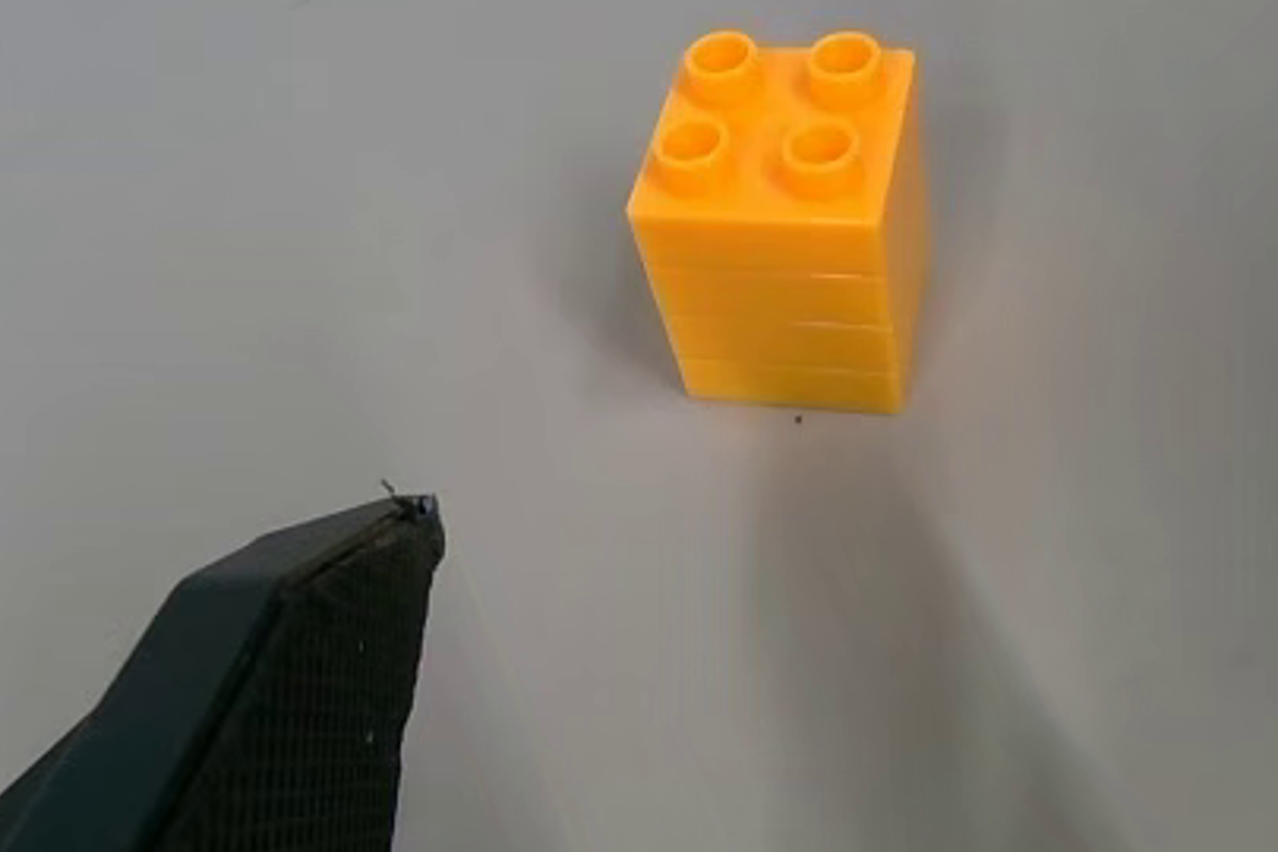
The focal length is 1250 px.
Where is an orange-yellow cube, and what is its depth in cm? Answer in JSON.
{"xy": [784, 216], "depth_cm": 14.4}
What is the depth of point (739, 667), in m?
0.152
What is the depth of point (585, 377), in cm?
18.2
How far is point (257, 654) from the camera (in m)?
0.069
